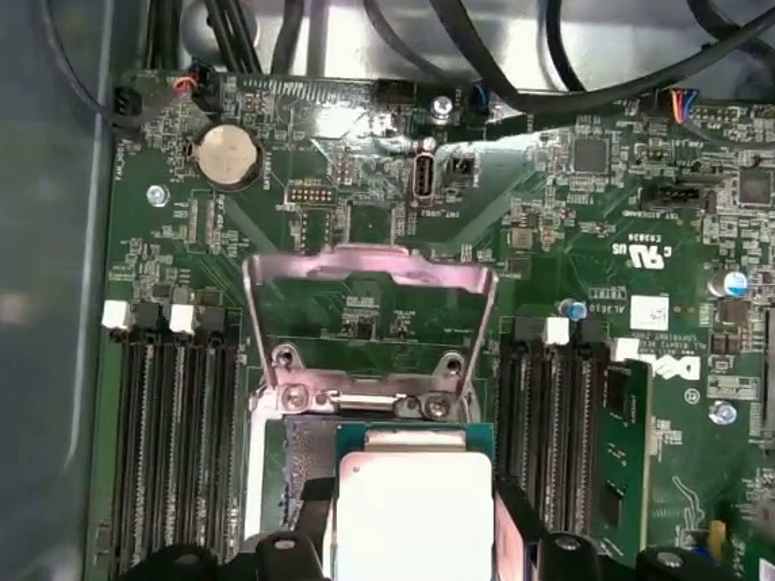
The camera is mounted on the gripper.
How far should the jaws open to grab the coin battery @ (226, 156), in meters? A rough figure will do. 0.02 m
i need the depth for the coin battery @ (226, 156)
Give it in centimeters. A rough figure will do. 18 cm
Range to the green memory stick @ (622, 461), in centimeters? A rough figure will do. 16 cm
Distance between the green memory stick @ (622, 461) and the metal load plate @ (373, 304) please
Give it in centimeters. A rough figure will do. 9 cm
